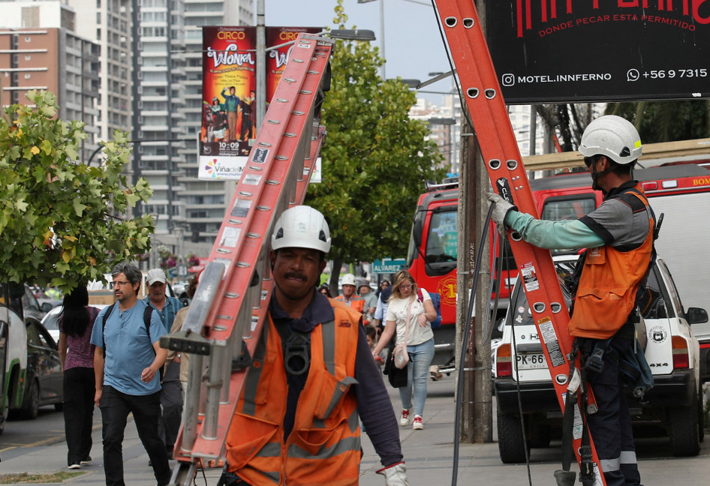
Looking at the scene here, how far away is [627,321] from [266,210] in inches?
79.4

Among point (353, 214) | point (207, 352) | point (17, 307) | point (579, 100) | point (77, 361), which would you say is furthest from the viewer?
point (353, 214)

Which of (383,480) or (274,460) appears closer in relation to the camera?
(274,460)

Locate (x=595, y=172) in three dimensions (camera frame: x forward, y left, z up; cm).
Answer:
(603, -113, 33)

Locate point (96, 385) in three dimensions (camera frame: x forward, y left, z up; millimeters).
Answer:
(11556, 2364, -1300)

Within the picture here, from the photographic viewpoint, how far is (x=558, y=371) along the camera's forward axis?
5.93 metres

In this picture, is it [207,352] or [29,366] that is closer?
[207,352]

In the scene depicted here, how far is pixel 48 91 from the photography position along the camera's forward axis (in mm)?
13745

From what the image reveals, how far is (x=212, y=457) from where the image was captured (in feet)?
14.2

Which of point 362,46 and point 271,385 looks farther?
point 362,46

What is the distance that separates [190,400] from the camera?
14.5 feet

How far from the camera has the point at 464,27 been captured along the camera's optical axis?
5961 mm

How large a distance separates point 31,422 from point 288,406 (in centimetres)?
1582

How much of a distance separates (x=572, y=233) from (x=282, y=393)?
164 centimetres

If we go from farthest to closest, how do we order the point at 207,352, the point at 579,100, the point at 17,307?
the point at 17,307, the point at 579,100, the point at 207,352

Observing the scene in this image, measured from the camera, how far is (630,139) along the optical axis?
5964 mm

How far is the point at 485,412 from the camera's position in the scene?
1412cm

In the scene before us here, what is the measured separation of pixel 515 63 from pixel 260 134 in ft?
17.4

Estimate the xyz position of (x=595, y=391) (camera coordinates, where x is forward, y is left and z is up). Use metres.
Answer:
(5.90, -1.11, -0.69)

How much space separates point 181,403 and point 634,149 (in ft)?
23.3

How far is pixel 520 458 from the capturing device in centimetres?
1201

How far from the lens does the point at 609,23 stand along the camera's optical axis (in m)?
9.99

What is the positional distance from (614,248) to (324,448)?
5.96 ft
